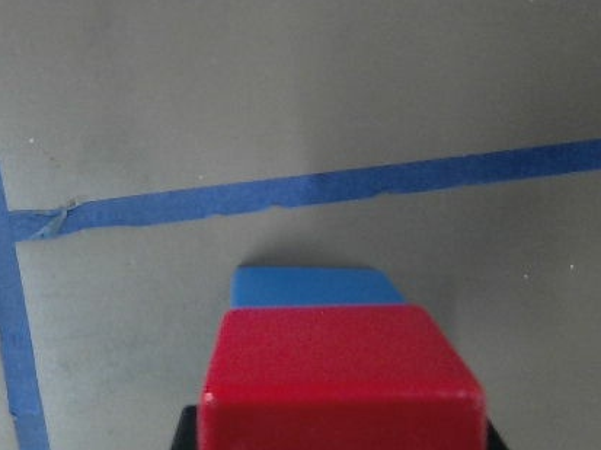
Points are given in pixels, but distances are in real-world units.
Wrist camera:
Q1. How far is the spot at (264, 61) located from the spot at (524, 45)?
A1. 0.080 m

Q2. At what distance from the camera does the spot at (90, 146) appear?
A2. 0.204 m

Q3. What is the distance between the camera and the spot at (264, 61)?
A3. 0.203 m

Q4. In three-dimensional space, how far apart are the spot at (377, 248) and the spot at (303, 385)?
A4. 0.093 m

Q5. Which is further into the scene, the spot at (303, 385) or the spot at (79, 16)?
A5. the spot at (79, 16)

